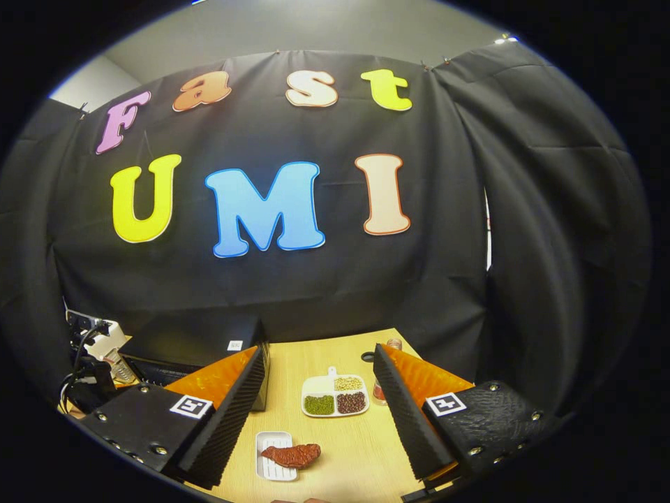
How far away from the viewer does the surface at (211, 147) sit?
532 mm.
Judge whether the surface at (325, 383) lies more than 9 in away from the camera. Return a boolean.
true
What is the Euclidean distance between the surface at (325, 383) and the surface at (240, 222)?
roughly 542 mm
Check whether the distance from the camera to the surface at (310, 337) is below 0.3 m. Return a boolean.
false
